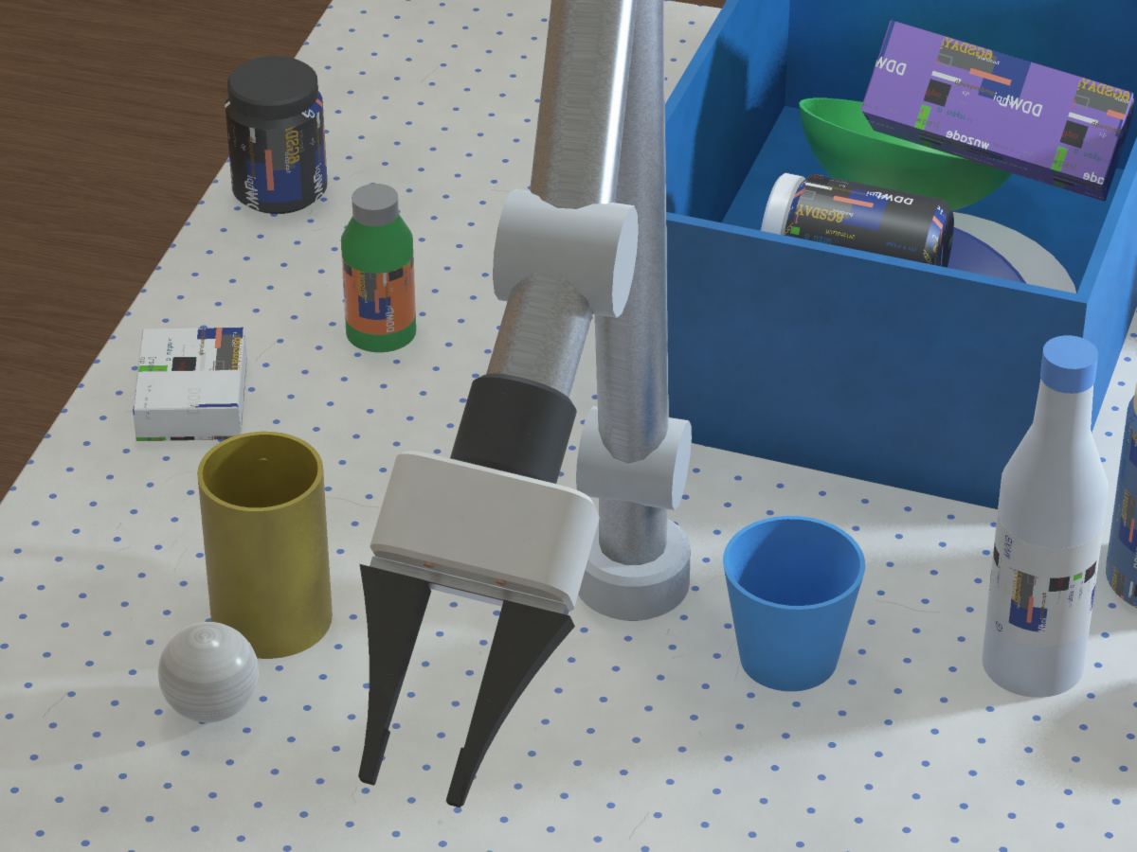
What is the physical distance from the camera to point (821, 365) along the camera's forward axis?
200.0 centimetres

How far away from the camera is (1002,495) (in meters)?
1.826

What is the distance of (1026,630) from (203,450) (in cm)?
54.7

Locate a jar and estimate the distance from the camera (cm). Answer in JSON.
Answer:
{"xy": [276, 134], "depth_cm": 222.4}

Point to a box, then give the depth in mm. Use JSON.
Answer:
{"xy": [189, 384], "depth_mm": 2078}

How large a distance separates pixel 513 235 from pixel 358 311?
639 millimetres

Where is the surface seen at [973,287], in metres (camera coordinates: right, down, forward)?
(0.241, -0.082, 1.926)

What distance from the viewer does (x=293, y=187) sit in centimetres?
225.4

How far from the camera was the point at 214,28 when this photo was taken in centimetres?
373.7

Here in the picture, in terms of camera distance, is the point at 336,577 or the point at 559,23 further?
the point at 336,577

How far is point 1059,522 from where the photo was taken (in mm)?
1806

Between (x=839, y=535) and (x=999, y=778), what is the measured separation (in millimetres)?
170

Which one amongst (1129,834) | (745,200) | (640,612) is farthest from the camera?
(745,200)

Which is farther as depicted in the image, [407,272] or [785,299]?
[407,272]

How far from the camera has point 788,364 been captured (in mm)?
2008

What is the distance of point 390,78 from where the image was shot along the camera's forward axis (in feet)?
7.904

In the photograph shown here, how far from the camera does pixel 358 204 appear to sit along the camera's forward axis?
2.091 meters

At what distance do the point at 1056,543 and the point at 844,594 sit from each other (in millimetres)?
124

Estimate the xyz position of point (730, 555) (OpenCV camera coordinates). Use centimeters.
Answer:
(9.4, 7.5, 187.7)
